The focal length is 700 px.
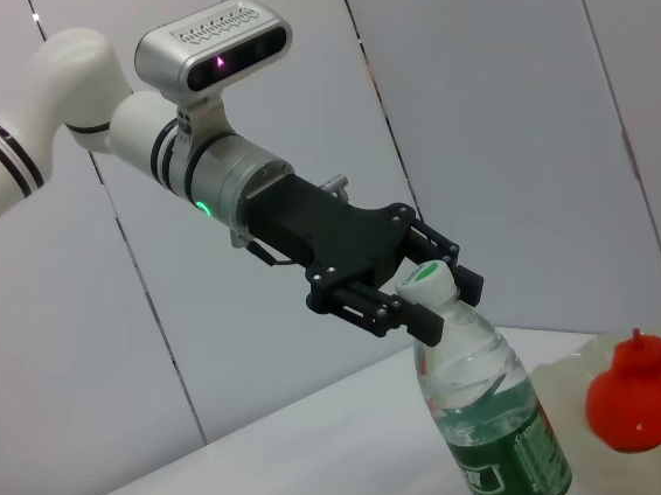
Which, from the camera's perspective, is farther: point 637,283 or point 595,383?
point 637,283

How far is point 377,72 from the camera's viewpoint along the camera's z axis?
103.5 centimetres

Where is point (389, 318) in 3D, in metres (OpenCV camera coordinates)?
(0.032, 0.039, 0.387)

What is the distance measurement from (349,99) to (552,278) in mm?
397

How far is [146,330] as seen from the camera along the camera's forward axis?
0.924 metres

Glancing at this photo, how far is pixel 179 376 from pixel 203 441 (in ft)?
0.307

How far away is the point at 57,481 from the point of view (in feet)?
2.870

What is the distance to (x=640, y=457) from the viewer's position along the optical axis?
17.61 inches

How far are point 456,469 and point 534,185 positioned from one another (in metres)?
0.360

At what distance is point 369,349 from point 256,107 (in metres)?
0.381

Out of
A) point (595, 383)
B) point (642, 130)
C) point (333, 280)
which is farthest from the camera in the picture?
point (642, 130)

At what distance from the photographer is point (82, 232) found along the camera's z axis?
0.902 meters

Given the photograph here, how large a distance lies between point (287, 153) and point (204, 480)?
45.4 centimetres

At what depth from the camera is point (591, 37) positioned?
670mm

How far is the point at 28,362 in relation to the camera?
87.3 cm

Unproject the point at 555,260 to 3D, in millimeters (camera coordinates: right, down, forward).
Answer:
(261, 16, 825)

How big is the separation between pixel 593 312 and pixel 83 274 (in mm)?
618

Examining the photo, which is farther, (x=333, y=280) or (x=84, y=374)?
(x=84, y=374)

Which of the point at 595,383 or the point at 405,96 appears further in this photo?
the point at 405,96

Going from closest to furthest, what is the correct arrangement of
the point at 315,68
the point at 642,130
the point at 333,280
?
the point at 333,280
the point at 642,130
the point at 315,68

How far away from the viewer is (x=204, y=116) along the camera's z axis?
0.451 metres

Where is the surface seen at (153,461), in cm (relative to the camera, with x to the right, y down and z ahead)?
(-22.9, 27.8, 91.7)

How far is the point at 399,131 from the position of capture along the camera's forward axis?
1037 mm
